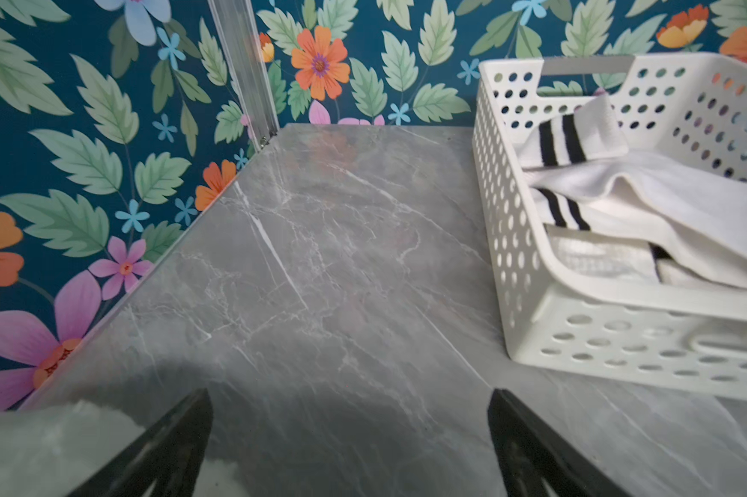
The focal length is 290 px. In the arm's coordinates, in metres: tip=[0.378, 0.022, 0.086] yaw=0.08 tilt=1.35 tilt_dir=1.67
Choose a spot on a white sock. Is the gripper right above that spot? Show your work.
White sock: at (576, 137)
Spot straight below the gripper: (367, 474)
Offset right in the picture ≈ 0.184 m
Offset up in the picture ≈ 0.196 m
Picture right, in the arm's axes = (cos(yaw), sin(yaw)) = (cos(0.08), sin(0.08)) = (0.997, 0.080)
Picture up, in the arm's axes = (-sin(yaw), cos(yaw)) = (-0.080, 0.997)
Move = offset right × picture right + offset up × picture up = 0.184 × (0.997, 0.080) + 0.196 × (-0.080, 0.997) = (0.168, 0.210) m
Goal = tip + move = (0.378, 0.022) + (0.168, 0.210) = (0.546, 0.232) m
Length of the move = √(0.168² + 0.210²) = 0.269 m
Lined up (within 0.02 m)? 0.269 ≥ 0.02, so no
